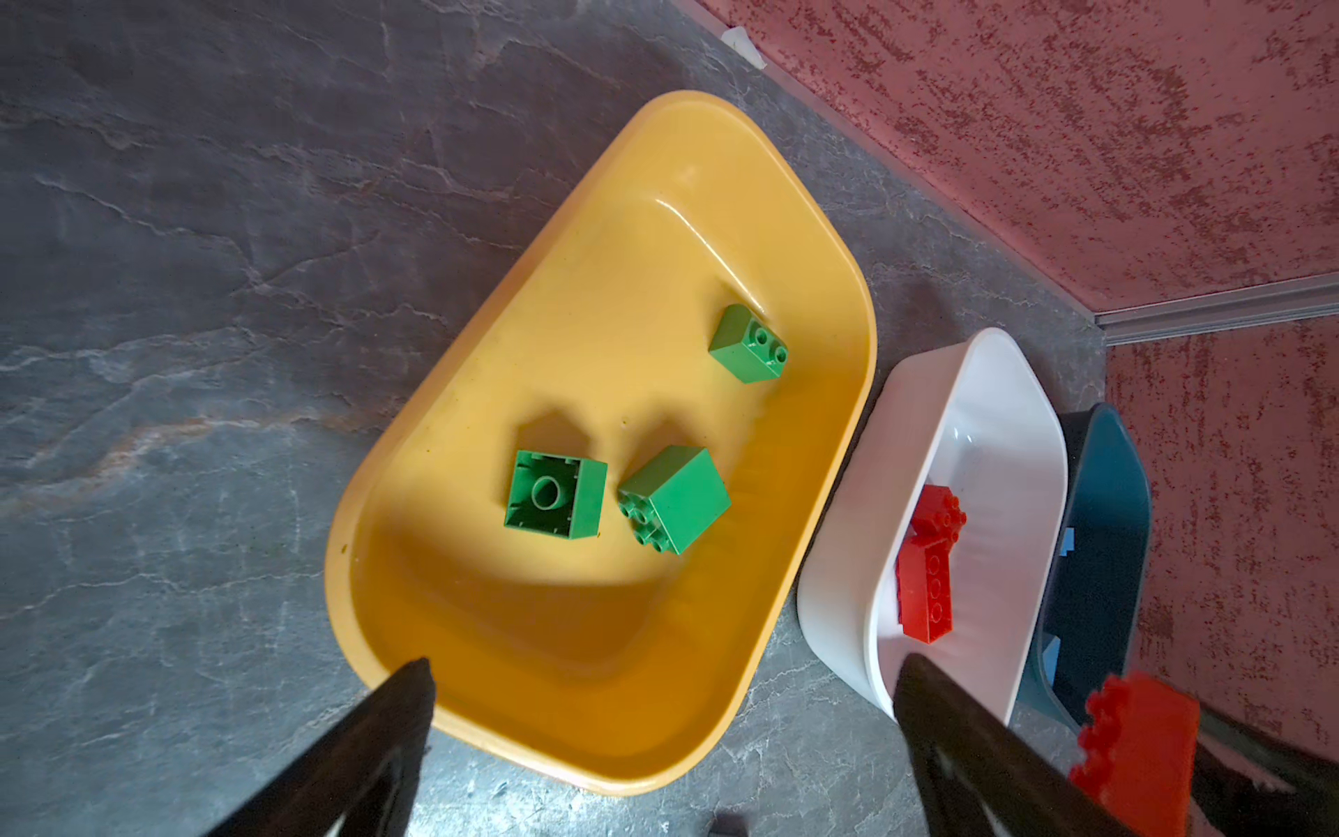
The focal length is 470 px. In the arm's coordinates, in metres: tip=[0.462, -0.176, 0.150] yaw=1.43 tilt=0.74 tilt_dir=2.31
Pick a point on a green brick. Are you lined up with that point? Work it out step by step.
Green brick: at (671, 498)
Where the gripper would land, going straight down: (506, 562)
Error right in the image ≈ 0.066 m
Error up in the image ≈ 0.026 m
Image right, in the arm's axes = (cos(yaw), sin(yaw)) = (cos(1.43), sin(1.43)) = (0.140, 0.990)
Image up, in the arm's axes = (-sin(yaw), cos(yaw)) = (-0.990, 0.140)
Move = error right × image right + error up × image up = 0.066 × (0.140, 0.990) + 0.026 × (-0.990, 0.140) = (-0.016, 0.069) m
New position = tip + move = (0.462, -0.176) + (-0.016, 0.069) = (0.446, -0.107) m
Distance to move = √((-0.016)² + 0.069²) = 0.071 m
Lined up (within 0.02 m)? 0.071 ≥ 0.02, so no
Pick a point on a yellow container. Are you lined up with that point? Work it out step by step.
Yellow container: at (593, 646)
Where the gripper would land, going straight down: (506, 562)
Error right in the image ≈ 0.041 m
Error up in the image ≈ -0.042 m
Image right, in the arm's axes = (cos(yaw), sin(yaw)) = (cos(1.43), sin(1.43)) = (0.140, 0.990)
Image up, in the arm's axes = (-sin(yaw), cos(yaw)) = (-0.990, 0.140)
Move = error right × image right + error up × image up = 0.041 × (0.140, 0.990) + (-0.042) × (-0.990, 0.140) = (0.047, 0.035) m
New position = tip + move = (0.462, -0.176) + (0.047, 0.035) = (0.509, -0.141) m
Distance to move = √(0.047² + 0.035²) = 0.059 m
Lined up (within 0.02 m)? 0.059 ≥ 0.02, so no
